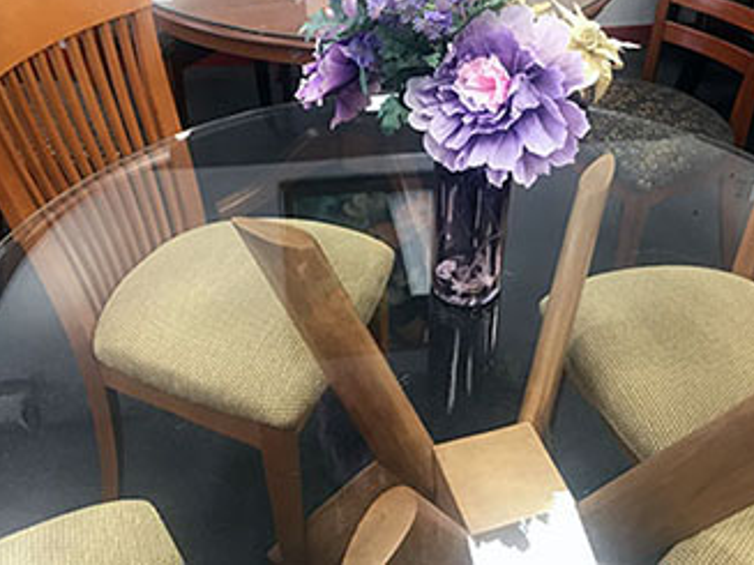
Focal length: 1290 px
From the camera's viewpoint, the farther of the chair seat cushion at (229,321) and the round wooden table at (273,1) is the round wooden table.
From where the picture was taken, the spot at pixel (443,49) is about 181 cm away.
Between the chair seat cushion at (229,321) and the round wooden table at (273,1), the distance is 82 cm.
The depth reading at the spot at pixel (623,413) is 197 cm.
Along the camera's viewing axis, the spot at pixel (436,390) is 190 cm out.
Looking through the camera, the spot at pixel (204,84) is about 395 cm away.
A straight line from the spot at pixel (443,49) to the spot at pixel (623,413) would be 63 cm long.
